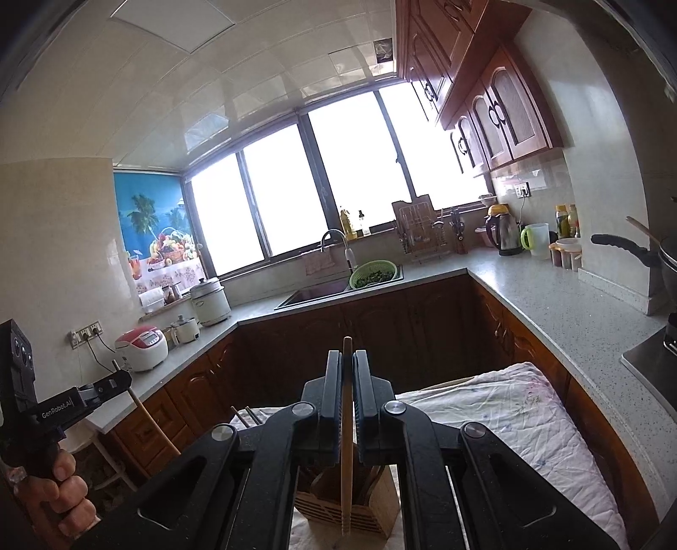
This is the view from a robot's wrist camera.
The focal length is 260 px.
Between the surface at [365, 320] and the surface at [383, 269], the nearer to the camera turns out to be the surface at [365, 320].
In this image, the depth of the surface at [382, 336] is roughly 5 ft.
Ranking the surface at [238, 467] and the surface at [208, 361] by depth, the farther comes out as the surface at [208, 361].
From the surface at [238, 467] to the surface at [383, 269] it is 5 ft.
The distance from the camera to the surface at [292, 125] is 6 ft.
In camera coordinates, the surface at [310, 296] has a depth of 6 ft.
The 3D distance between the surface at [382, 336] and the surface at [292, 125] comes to 6 ft.
